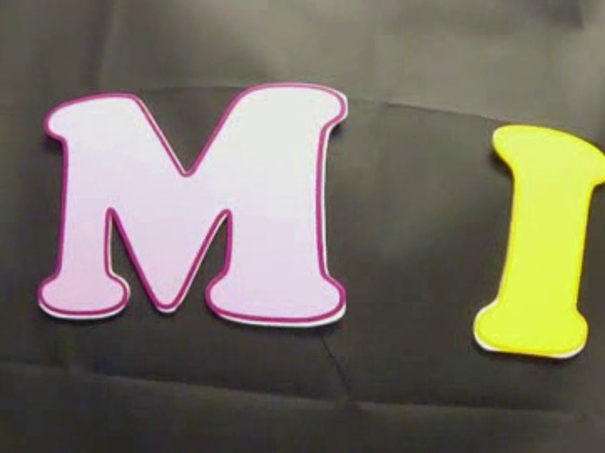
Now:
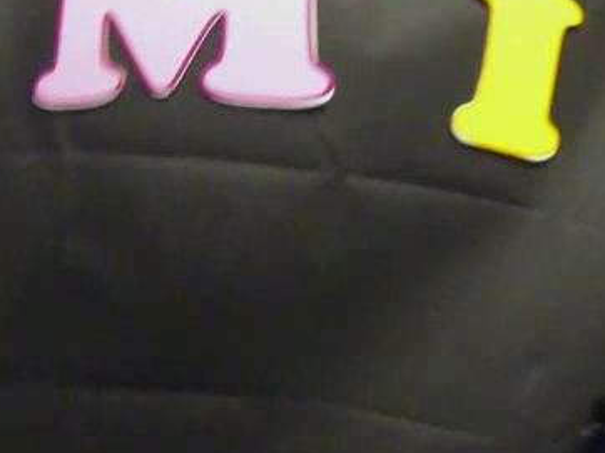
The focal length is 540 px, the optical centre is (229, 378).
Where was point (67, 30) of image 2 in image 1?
[71, 227]
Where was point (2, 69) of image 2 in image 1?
[8, 264]
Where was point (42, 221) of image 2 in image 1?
[45, 439]
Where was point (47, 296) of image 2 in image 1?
out of view
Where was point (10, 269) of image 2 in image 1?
out of view
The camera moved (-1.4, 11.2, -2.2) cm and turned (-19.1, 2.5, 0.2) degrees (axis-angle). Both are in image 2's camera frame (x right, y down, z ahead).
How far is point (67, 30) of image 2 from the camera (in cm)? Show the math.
Match in image 1: (71, 227)
Lens distortion: too large to triangulate
Depth by eye: about 52.9 cm
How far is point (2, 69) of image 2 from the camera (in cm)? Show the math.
Match in image 1: (8, 264)
Lens distortion: too large to triangulate
Depth by eye: about 55.1 cm
